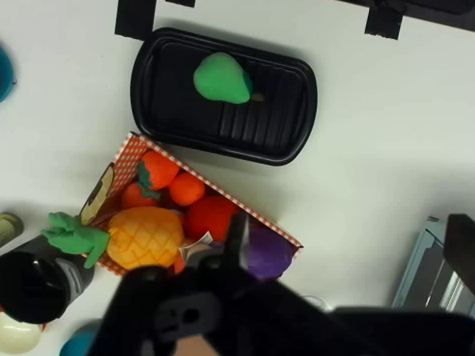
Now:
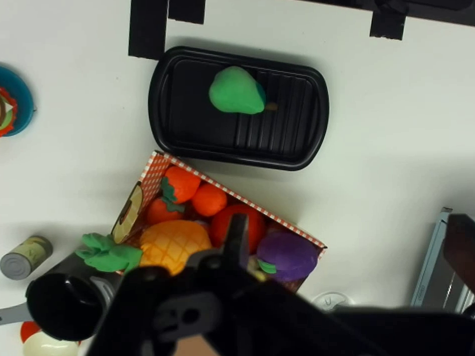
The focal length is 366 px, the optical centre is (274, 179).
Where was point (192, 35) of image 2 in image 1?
[181, 17]
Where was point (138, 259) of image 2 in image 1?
[104, 243]
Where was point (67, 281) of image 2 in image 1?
[35, 262]
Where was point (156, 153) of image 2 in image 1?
[132, 134]
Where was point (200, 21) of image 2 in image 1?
[191, 4]
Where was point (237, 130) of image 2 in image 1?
[221, 119]
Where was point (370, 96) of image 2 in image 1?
[361, 95]
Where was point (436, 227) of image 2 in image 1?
[419, 237]
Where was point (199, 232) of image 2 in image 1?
[172, 221]
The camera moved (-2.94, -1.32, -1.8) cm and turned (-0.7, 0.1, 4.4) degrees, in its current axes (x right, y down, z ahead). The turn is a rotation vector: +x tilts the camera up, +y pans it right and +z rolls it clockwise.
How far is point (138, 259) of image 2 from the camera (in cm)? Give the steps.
Match in image 1: (104, 243)
Lens distortion: small
Corrected for the turn = (104, 243) rotated by (0.7, -0.1, -4.4) degrees = (109, 251)
Parallax in x = 109 - 138 = -29 px
Pixels from centre = 109 - 274 = -165 px
Depth = (focal length × move right - pixels from centre × move ahead) / parallax = (366 × (-2.94) - (-165) × (-1.8)) / (-29) = (-1076.04 - 297) / (-29) = -1373.04 / (-29) = 47.3 cm
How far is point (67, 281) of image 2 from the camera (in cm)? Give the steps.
Match in image 1: (35, 262)
Lens distortion: small
Corrected for the turn = (35, 262) rotated by (0.7, -0.1, -4.4) degrees = (42, 275)
Parallax in x = 42 - 67 = -25 px
Pixels from centre = 42 - 274 = -232 px
Depth = (focal length × move right - pixels from centre × move ahead) / parallax = (366 × (-2.94) - (-232) × (-1.8)) / (-25) = (-1076.04 - 417.6) / (-25) = -1493.64 / (-25) = 59.7 cm
